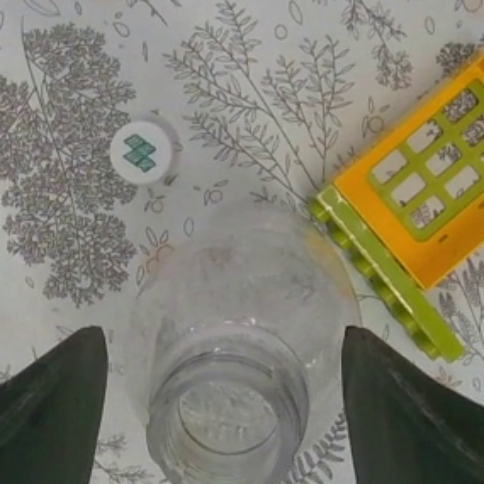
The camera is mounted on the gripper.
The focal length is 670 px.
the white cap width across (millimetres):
28
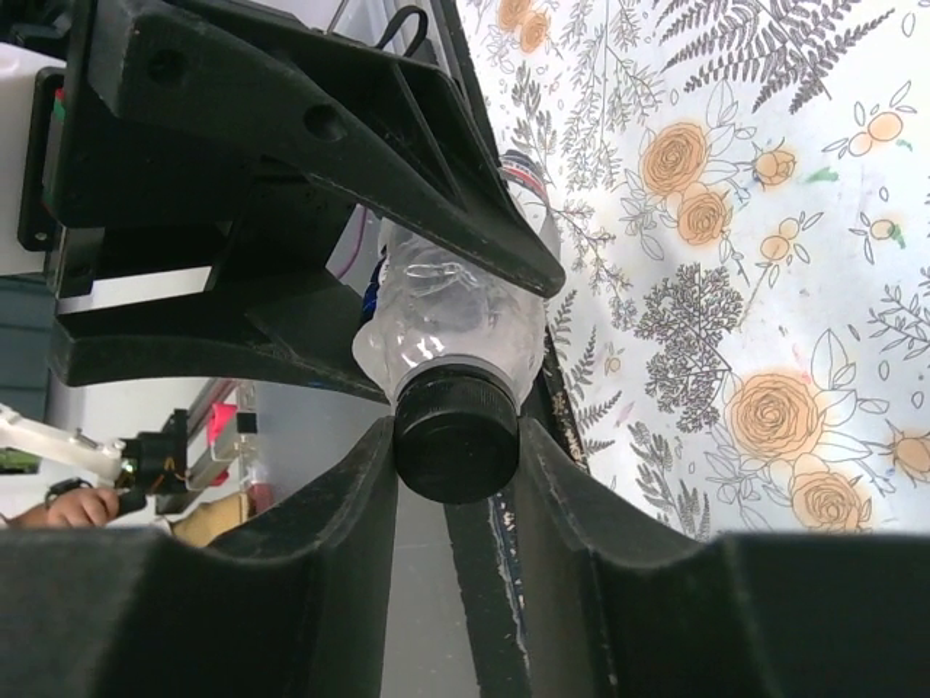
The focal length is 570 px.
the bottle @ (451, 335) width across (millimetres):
53
